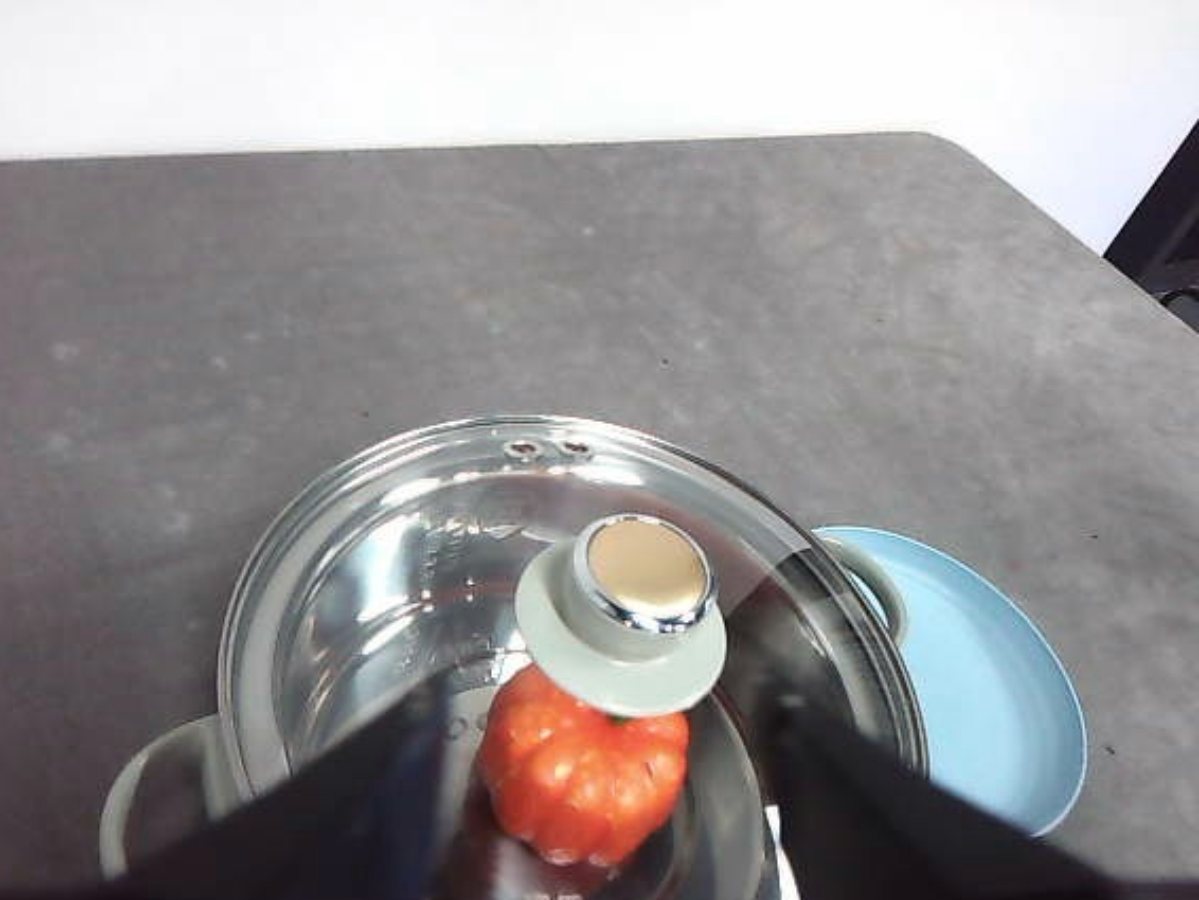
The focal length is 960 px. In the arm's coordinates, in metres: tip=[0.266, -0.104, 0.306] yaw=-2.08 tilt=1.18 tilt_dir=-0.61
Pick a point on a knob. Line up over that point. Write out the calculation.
Knob: at (623, 610)
Going straight down, the gripper lands: below the image
Gap right in the image ≈ 0.030 m
Gap up in the image ≈ 0.107 m
Image right, in the arm's axes = (cos(yaw), sin(yaw)) = (cos(-2.08), sin(-2.08)) = (-0.487, -0.873)
Image up, in the arm's axes = (-sin(yaw), cos(yaw)) = (0.873, -0.487)
Move = gap right × image right + gap up × image up = 0.030 × (-0.487, -0.873) + 0.107 × (0.873, -0.487) = (0.079, -0.078) m
Target = tip + move = (0.266, -0.104) + (0.079, -0.078) = (0.345, -0.182) m
Distance to move = √(0.079² + (-0.078)²) = 0.111 m
Already lined up (within 0.02 m)? 0.111 ≥ 0.02, so no
